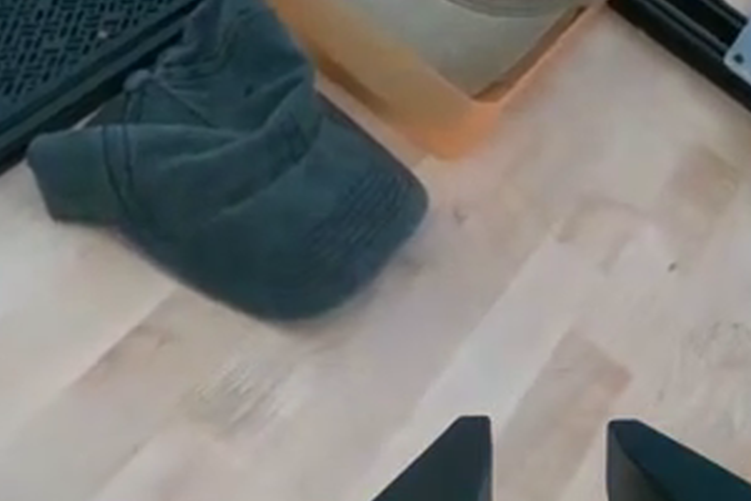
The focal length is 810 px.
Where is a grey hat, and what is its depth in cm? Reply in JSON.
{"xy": [226, 171], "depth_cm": 42.3}
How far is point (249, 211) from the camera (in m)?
0.429
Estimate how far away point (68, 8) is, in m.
0.837
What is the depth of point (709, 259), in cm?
56.9
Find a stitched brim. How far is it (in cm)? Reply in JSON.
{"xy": [299, 244], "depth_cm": 43.2}
